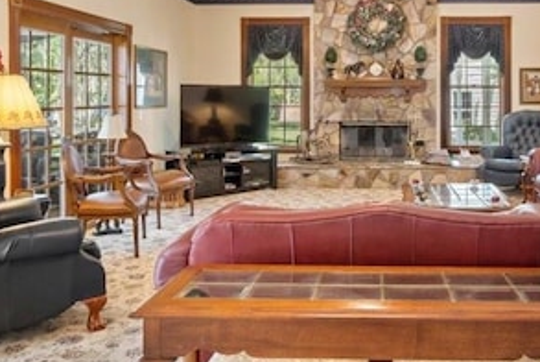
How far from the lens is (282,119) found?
8.05m

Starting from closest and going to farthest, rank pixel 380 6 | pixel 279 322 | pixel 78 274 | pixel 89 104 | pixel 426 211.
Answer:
pixel 279 322
pixel 426 211
pixel 78 274
pixel 89 104
pixel 380 6

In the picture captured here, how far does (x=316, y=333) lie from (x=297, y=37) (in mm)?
6780

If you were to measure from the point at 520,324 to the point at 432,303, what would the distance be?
0.24 m

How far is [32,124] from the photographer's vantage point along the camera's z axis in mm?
3799

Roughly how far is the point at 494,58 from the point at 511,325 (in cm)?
678

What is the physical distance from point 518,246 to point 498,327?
48 centimetres

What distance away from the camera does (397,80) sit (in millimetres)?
7183

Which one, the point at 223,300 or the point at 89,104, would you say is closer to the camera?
the point at 223,300

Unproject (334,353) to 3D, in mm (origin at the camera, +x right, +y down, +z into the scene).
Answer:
(192, 457, 1434)

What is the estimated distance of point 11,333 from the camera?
11.1ft

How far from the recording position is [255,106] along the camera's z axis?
7.35 meters

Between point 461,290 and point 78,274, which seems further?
point 78,274

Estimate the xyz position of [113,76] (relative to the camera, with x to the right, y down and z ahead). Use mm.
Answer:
(-1709, -1229, 6034)

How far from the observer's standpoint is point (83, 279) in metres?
3.25

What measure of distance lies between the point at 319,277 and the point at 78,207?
3.48 metres

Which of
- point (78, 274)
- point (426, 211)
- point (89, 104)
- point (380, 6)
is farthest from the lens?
point (380, 6)

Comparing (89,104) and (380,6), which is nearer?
(89,104)

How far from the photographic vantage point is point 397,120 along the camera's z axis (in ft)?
24.5

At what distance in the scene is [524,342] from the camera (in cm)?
131

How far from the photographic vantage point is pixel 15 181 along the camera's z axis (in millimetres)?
4556

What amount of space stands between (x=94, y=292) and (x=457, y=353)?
2.43m

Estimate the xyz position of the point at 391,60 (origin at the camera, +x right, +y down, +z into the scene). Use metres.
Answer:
(1.90, -1.87, 7.34)
